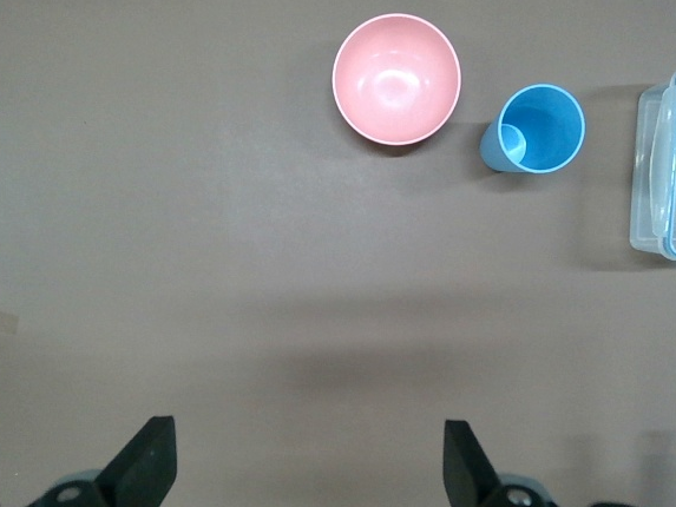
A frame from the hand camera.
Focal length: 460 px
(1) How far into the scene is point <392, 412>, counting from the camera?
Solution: approximately 0.554 metres
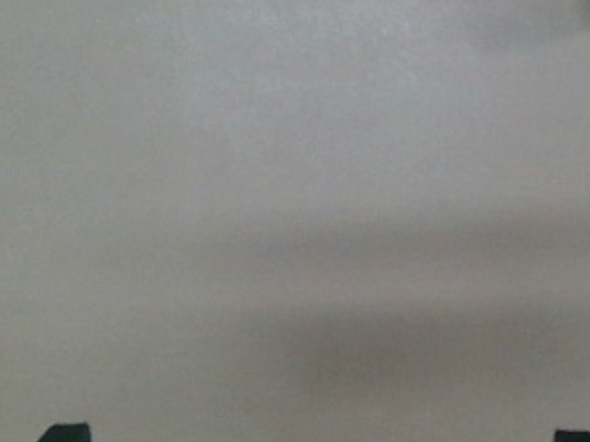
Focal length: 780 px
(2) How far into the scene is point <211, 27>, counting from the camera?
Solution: approximately 0.543 metres
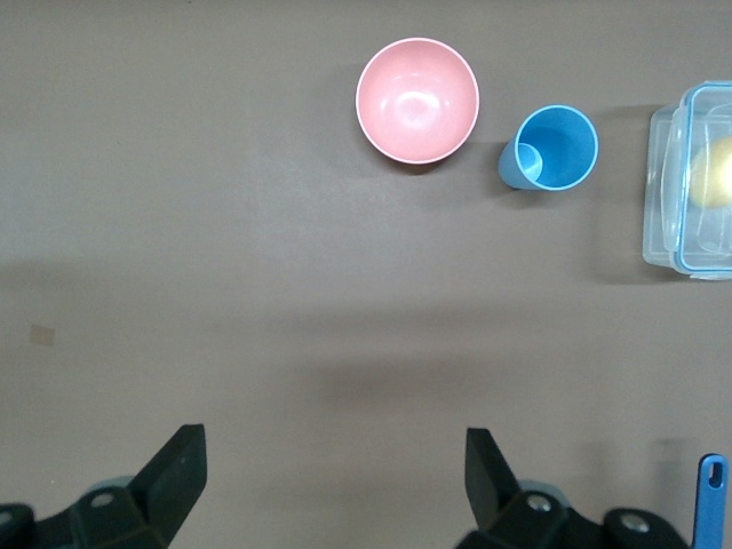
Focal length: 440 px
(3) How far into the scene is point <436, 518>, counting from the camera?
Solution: approximately 0.572 metres
